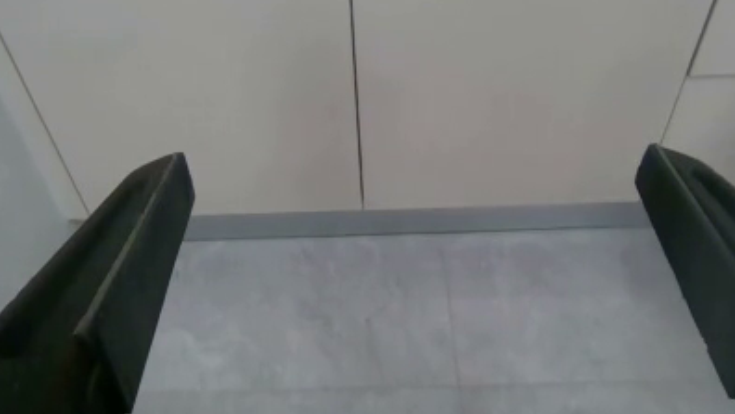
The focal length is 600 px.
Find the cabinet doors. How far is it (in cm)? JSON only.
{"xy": [359, 23], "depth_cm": 71.3}
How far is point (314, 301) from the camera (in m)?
0.958
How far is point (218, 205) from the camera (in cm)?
91.8
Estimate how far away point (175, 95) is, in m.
0.777
